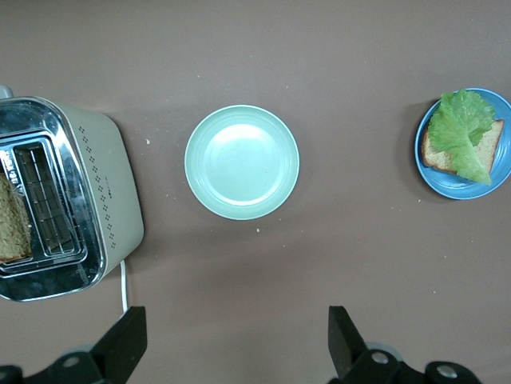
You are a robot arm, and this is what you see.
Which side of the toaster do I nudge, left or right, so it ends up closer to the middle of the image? left
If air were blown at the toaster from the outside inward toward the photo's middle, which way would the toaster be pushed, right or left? right
